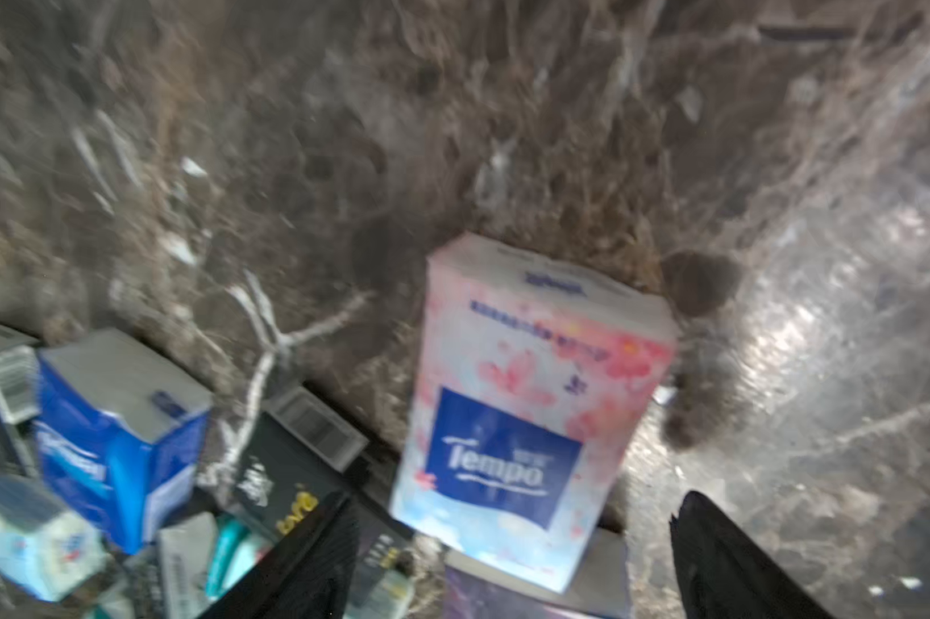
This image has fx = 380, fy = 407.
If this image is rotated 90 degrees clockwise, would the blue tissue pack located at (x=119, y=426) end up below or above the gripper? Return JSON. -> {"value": "above"}
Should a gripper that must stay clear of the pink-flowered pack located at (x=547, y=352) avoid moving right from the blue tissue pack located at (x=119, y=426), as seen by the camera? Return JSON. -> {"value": "yes"}
